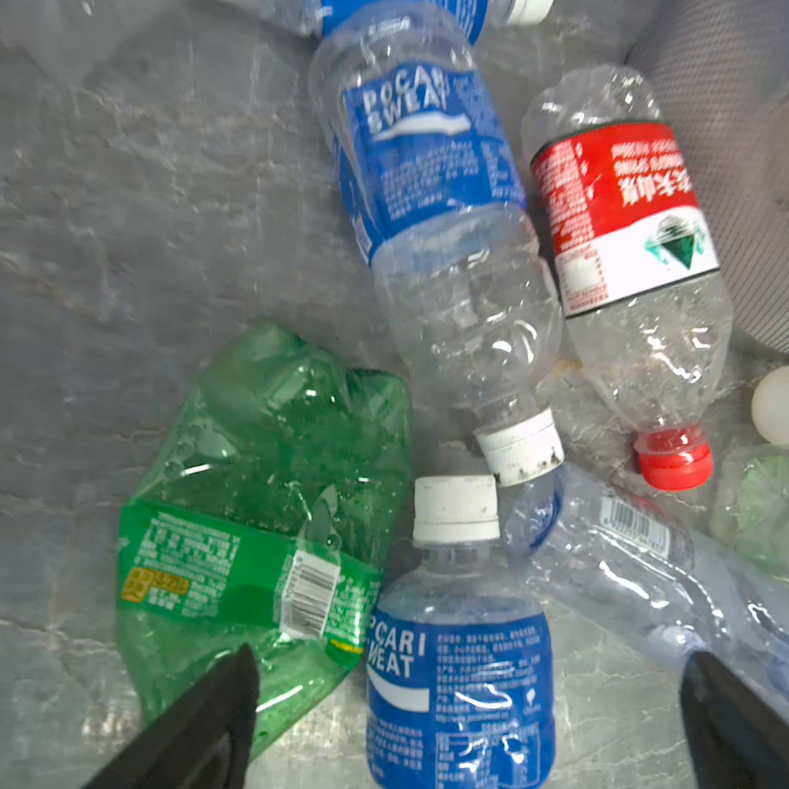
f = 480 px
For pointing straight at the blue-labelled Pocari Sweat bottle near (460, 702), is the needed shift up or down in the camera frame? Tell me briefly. Down, toward the blue-labelled Pocari Sweat bottle near (460, 702).
